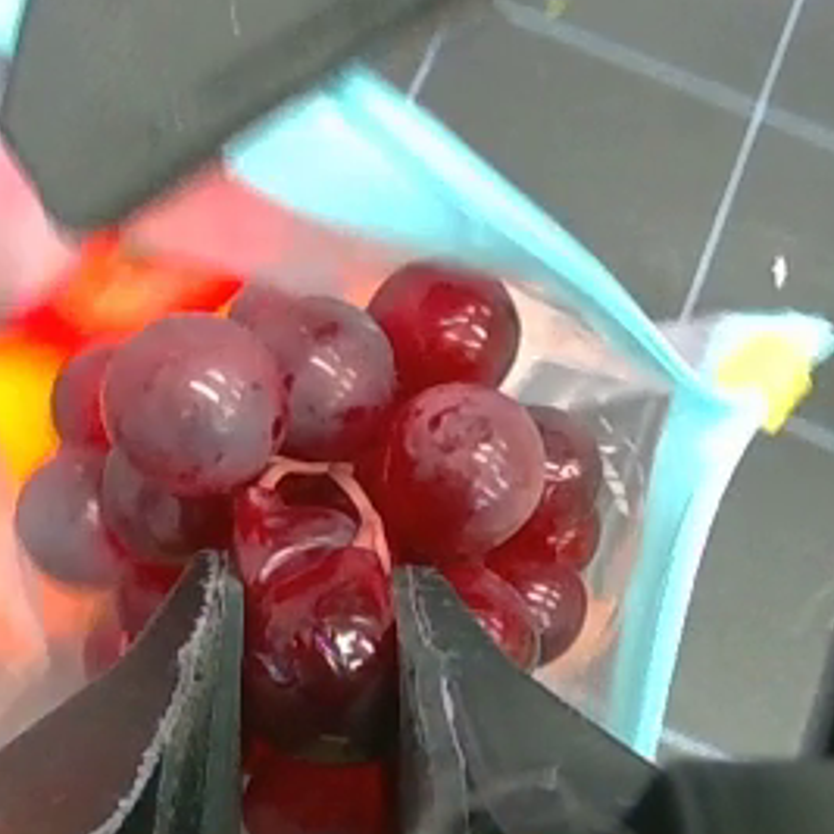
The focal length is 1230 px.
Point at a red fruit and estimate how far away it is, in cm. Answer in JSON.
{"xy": [451, 323], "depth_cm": 14.8}
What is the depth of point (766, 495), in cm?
36.3
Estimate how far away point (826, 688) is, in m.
0.345
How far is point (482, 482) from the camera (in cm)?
13.4
